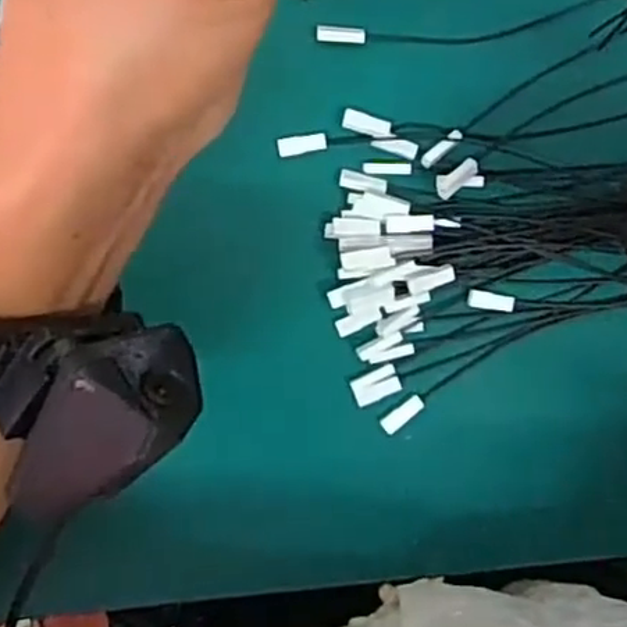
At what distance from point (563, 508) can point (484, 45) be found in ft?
0.70

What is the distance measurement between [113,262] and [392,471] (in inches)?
7.09

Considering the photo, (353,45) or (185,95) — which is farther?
(353,45)

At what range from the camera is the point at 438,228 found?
13.87 inches

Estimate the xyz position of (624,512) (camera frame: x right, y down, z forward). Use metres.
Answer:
(0.146, 0.093, 0.390)

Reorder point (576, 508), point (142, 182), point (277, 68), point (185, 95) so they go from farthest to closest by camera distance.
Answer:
point (576, 508), point (277, 68), point (142, 182), point (185, 95)

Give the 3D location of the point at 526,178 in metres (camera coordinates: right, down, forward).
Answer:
(0.090, -0.057, 0.352)

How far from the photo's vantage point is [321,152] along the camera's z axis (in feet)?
1.16

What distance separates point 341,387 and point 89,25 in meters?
0.21

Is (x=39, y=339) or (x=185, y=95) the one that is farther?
(x=39, y=339)

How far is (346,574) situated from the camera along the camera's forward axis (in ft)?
1.25

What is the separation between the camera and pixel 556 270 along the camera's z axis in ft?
1.16

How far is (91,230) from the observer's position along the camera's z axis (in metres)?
0.21

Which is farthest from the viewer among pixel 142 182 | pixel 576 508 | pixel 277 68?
pixel 576 508

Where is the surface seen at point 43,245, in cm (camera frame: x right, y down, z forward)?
(-6.2, -1.6, 20.9)

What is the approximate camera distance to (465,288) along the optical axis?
0.36m

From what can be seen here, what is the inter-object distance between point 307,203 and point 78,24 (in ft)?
0.61

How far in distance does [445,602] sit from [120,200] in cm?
20.3

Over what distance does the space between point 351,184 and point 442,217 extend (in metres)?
0.04

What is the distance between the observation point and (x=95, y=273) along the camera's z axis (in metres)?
0.23

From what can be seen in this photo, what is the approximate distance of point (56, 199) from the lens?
19.8cm

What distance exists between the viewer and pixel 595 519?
393 millimetres
